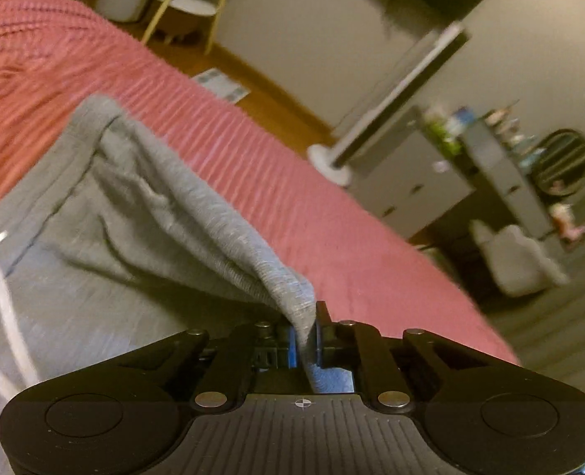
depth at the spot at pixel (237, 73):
1673 mm
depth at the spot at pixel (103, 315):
175 mm
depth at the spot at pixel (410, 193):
1405 mm
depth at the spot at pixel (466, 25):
1134 mm
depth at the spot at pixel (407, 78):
1229 mm
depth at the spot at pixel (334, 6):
1327 mm
